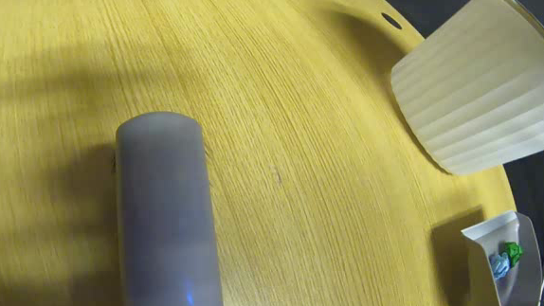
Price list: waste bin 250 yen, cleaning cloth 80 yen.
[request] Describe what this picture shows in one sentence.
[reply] A yellowish wood-grain tabletop is seen from close up, with a rounded grey object in the foreground and pale containers off to the right.
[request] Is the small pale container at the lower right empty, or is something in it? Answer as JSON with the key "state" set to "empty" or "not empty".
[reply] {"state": "not empty"}
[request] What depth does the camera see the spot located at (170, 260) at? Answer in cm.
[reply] ~8.1 centimetres
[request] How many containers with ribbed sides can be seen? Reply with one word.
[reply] One
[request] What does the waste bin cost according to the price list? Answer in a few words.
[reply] It costs 250 yen.
